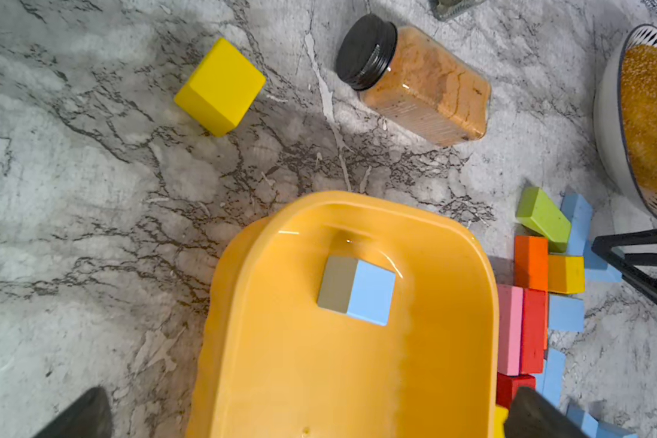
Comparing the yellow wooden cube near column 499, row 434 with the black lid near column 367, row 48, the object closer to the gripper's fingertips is the yellow wooden cube.
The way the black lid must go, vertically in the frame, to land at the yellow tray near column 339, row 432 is down.
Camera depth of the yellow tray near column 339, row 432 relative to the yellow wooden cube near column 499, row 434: farther.
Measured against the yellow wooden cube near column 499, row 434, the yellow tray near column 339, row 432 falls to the left in the image.
